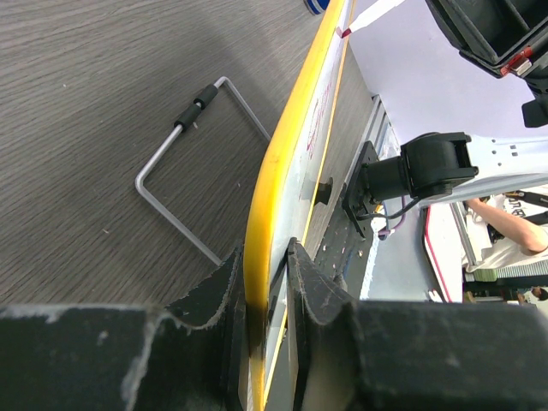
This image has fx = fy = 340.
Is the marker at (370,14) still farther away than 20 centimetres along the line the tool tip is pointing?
no

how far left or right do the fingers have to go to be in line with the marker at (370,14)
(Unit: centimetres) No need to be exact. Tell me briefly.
6 centimetres right, approximately.

